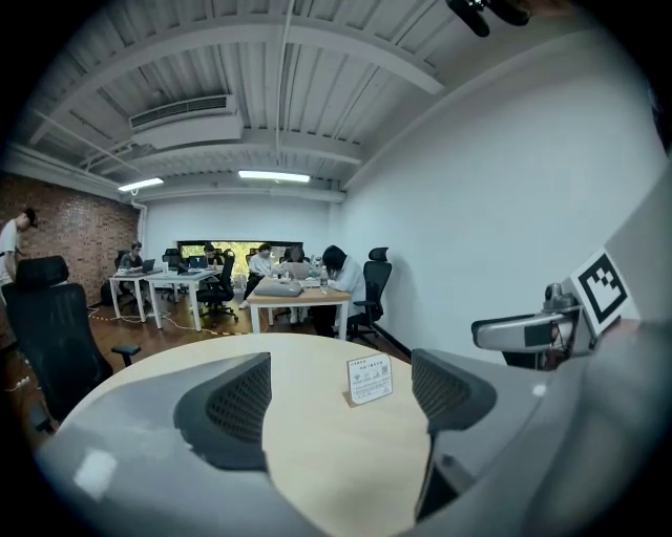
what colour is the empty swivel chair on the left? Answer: The chair is black.
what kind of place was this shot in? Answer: It's an open office with desks, laptops and people sitting at them.
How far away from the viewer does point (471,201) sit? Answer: 92 cm
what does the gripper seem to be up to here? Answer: Probably approaching the small white sign
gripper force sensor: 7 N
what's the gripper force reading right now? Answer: 7 N
